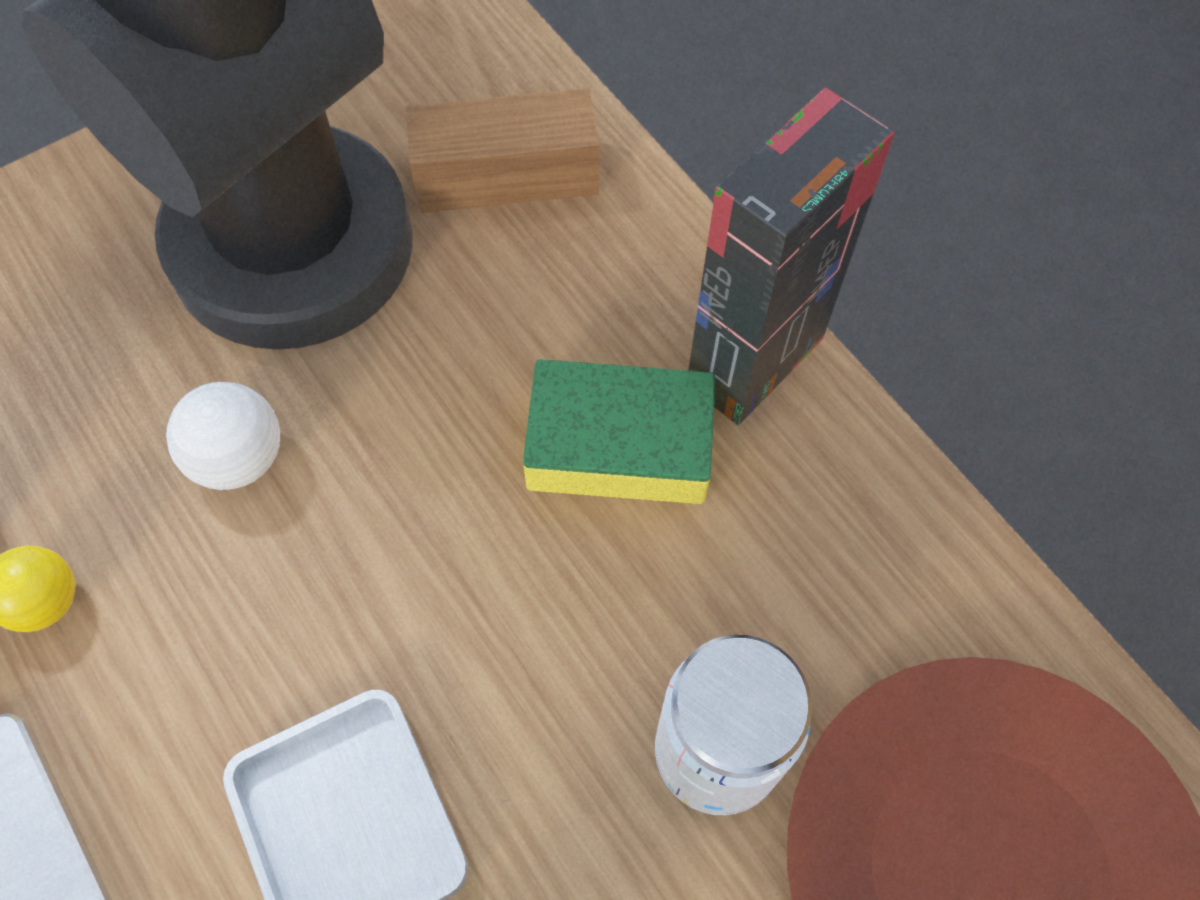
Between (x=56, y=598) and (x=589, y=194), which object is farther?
(x=589, y=194)

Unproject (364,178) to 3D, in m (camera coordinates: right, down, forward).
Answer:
(-0.138, -0.159, 0.666)

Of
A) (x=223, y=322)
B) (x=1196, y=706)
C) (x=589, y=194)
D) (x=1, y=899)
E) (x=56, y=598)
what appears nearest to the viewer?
(x=1, y=899)

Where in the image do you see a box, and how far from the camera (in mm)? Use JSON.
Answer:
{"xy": [783, 248], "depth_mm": 485}

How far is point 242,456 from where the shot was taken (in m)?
0.579

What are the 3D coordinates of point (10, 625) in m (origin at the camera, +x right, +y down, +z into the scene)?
(-0.288, 0.086, 0.556)

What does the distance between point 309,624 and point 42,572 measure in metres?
0.130

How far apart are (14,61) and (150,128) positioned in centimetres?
143.2

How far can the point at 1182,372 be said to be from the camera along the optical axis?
1459 millimetres

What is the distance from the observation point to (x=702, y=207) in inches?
27.60

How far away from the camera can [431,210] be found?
27.44 inches

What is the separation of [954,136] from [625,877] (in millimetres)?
1363

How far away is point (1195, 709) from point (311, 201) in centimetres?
113.7

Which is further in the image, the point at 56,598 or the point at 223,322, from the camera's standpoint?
the point at 223,322

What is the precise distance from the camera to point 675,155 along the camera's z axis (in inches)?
63.29

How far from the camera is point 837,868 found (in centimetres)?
52.4

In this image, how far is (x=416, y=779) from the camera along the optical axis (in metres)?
0.548

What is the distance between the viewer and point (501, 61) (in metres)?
0.752

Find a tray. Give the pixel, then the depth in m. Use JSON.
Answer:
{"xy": [345, 810], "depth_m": 0.542}
